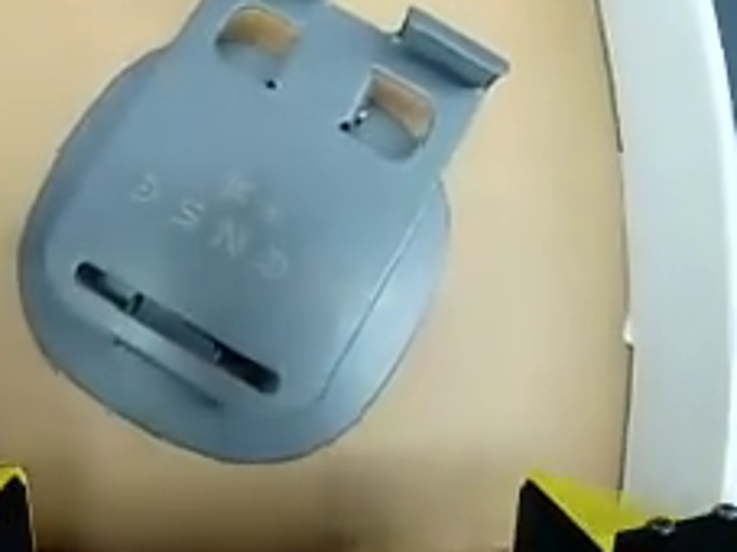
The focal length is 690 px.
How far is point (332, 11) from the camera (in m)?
0.13
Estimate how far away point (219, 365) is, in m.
0.12
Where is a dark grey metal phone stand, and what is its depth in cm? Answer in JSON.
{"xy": [235, 241], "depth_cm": 12.4}
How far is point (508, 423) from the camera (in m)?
0.14
